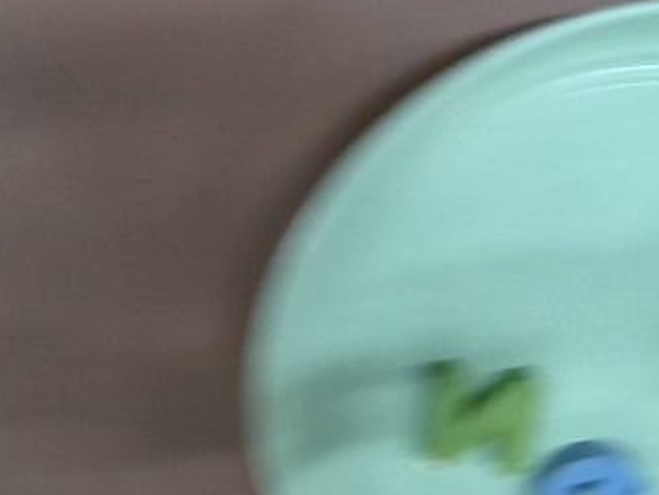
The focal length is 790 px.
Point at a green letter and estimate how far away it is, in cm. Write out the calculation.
Position in the image: (483, 414)
Endpoints: (420, 411), (535, 422)
Size in the image = √((535 − 420)² + (422 − 411)²) = 116 px
Actual size ≈ 3.2 cm
Depth = focal length × actual size / size in the image = 790 × 3.2 / 116 = 21.8 cm
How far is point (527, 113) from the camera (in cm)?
19.1
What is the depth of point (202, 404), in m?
0.230
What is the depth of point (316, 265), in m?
0.196
